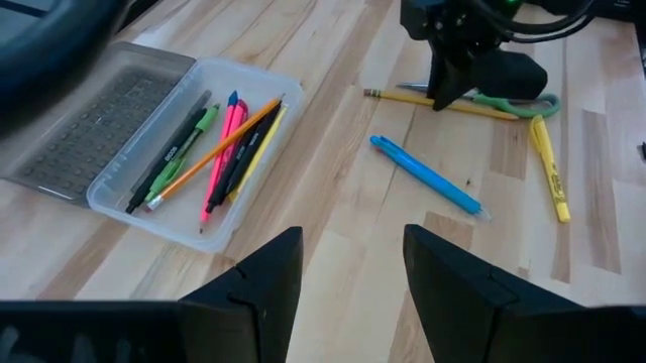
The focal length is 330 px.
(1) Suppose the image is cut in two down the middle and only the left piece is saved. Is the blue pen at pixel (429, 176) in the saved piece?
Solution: no
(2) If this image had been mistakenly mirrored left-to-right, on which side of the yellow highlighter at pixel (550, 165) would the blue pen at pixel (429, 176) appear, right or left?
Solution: right
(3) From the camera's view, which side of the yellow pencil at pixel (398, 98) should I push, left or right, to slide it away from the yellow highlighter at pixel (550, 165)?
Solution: right
